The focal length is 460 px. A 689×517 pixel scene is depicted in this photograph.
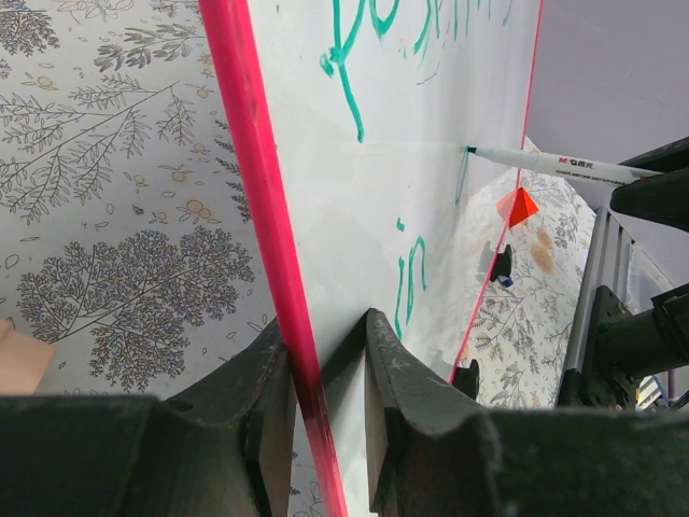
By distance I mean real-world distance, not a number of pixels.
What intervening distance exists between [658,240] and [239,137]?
833 mm

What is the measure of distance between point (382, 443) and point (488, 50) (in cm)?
21.6

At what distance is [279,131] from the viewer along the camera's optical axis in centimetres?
8.3

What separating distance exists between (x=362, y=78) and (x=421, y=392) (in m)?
0.073

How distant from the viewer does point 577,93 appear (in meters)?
0.680

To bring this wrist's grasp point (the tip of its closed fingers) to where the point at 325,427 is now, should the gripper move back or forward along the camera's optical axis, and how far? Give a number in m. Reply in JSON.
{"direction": "back", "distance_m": 0.020}

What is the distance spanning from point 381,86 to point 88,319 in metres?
0.194

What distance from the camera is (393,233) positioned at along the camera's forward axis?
6.01 inches

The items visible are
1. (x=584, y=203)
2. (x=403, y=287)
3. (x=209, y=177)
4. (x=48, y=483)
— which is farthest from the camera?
(x=584, y=203)

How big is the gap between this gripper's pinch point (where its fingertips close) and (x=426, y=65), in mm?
89

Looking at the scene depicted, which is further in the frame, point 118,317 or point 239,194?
point 239,194

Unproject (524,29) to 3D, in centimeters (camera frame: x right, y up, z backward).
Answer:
(12.9, 16.4, -33.4)

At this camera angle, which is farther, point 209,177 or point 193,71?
point 193,71

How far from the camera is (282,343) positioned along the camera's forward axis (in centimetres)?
11.1

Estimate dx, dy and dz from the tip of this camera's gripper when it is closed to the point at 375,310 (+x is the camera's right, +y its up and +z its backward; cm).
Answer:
(1.5, 0.4, 0.8)

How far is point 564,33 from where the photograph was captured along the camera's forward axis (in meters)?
0.650

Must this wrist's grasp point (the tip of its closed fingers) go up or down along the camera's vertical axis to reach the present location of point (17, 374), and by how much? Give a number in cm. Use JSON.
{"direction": "down", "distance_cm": 2.7}

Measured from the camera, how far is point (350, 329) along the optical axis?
0.132m

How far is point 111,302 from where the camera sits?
242 millimetres

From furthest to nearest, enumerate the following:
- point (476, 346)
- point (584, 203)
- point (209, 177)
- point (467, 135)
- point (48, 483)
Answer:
point (584, 203) > point (476, 346) > point (209, 177) > point (467, 135) > point (48, 483)

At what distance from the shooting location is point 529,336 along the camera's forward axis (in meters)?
0.448

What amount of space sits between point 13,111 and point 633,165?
1.088ft

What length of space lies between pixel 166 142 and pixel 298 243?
255 mm

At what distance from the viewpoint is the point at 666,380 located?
544 millimetres

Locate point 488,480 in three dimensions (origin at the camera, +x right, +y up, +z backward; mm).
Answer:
(11, -17, -36)

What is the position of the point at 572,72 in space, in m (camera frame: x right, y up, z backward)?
(0.327, 0.267, -0.670)

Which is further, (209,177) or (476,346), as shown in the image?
(476,346)
